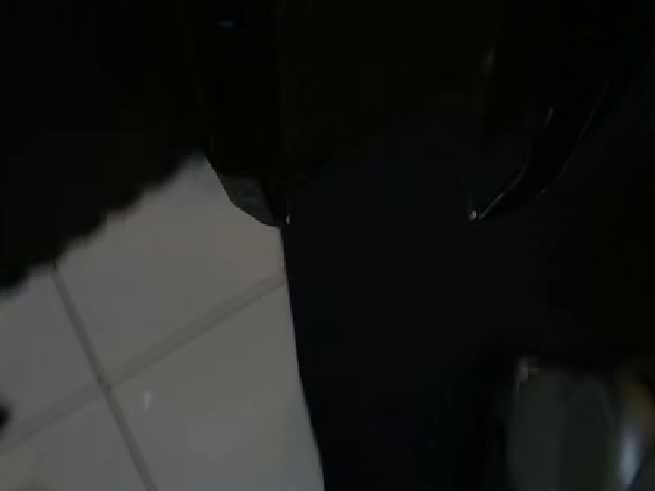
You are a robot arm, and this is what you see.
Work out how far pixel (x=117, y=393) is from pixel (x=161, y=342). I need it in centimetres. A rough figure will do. 8 centimetres
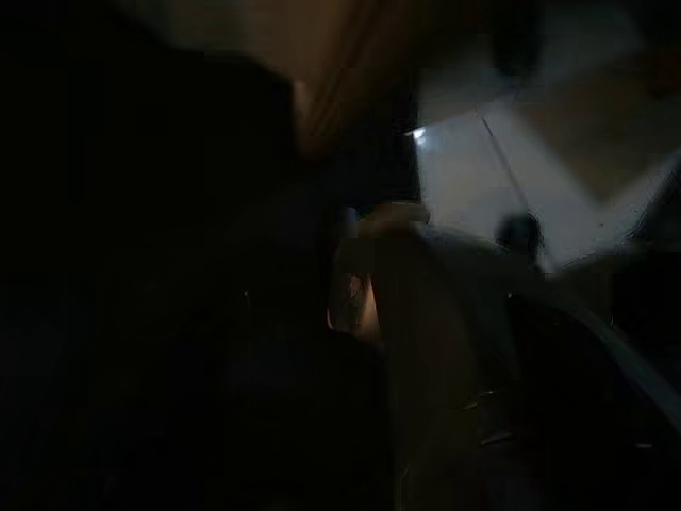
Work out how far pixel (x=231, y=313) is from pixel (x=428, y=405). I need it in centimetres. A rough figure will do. 6 centimetres
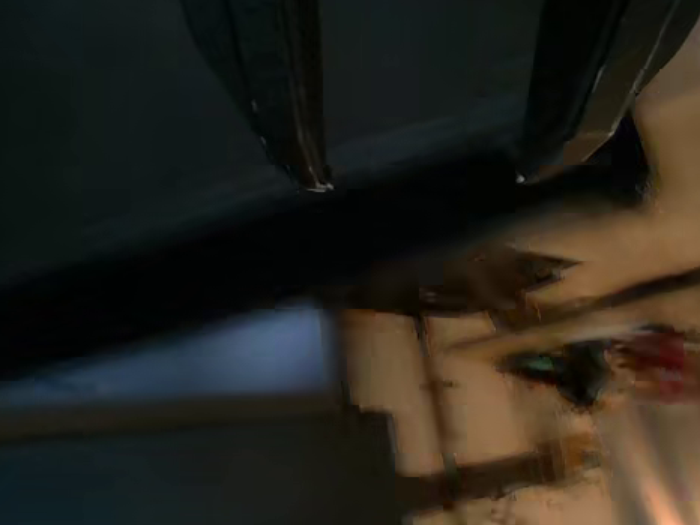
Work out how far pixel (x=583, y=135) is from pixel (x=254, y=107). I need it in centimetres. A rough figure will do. 5 centimetres
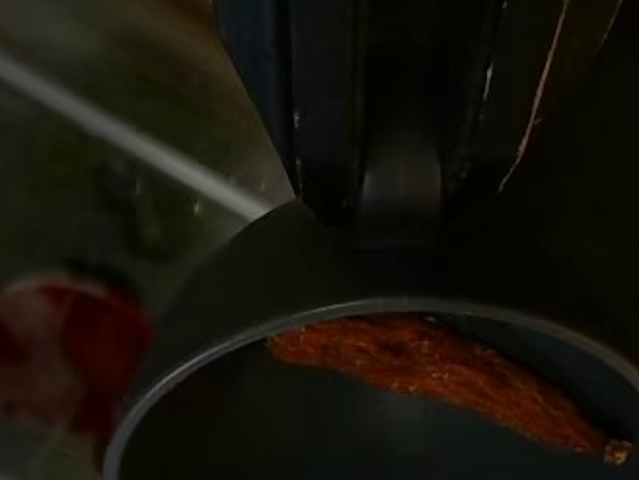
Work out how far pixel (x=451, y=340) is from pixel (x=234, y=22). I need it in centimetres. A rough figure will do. 9 centimetres
